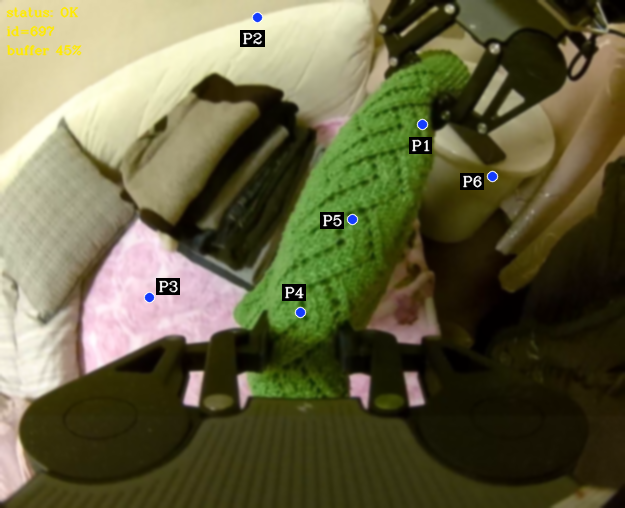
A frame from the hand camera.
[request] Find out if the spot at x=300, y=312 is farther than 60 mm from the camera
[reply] yes
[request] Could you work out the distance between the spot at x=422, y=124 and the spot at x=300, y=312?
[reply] 108 mm
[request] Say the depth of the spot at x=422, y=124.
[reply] 131 mm
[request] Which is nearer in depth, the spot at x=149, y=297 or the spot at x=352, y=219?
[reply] the spot at x=352, y=219
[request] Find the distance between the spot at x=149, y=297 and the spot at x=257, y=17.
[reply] 735 mm
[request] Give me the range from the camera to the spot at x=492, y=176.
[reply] 588 mm
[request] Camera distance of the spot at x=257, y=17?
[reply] 568 mm
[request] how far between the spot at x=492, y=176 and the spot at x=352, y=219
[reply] 652 mm
